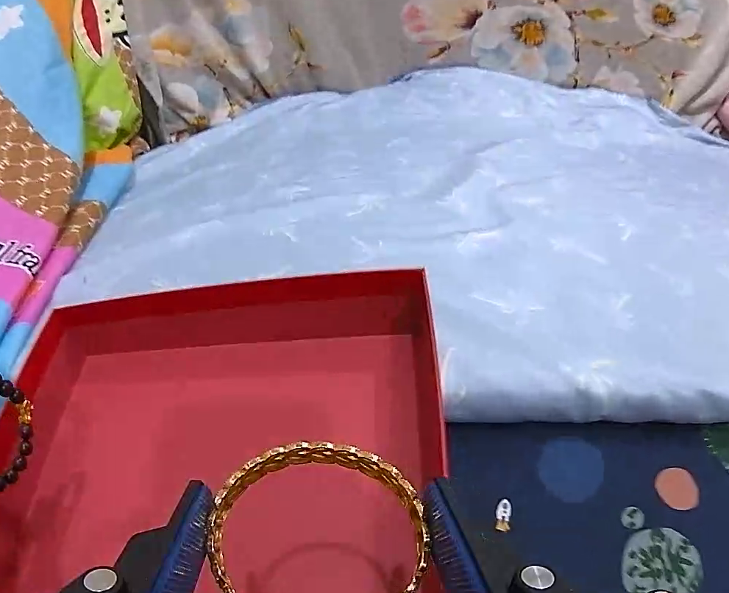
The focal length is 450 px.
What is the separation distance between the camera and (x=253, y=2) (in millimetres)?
781

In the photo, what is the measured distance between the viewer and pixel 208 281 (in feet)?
1.16

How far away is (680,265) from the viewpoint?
337 millimetres

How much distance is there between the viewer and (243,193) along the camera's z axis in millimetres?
516

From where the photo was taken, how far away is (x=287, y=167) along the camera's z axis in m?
0.58

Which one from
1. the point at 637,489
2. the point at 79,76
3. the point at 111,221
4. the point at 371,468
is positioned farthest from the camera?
the point at 79,76

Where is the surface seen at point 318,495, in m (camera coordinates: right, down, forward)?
(-0.021, 0.093, 0.199)

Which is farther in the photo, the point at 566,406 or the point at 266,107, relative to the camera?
the point at 266,107

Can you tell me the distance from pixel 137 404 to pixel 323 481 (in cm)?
12.9

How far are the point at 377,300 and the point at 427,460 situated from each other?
0.299 feet

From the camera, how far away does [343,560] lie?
0.17 meters

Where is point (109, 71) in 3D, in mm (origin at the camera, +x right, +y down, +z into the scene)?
(-440, -436, 668)

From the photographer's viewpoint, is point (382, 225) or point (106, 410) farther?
point (382, 225)

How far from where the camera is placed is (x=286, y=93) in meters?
0.94

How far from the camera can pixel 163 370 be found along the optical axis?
0.865ft

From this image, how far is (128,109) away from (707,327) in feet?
2.93

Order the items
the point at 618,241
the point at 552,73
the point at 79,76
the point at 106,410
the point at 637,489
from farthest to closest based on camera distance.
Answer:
1. the point at 552,73
2. the point at 79,76
3. the point at 618,241
4. the point at 106,410
5. the point at 637,489

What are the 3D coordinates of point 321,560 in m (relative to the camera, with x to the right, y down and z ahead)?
(-0.017, 0.115, 0.175)

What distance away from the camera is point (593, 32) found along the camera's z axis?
2.415 ft

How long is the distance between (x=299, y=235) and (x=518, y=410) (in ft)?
0.82

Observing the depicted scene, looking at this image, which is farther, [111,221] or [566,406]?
[111,221]

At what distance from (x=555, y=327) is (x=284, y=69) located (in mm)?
857

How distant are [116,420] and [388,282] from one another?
0.592 ft
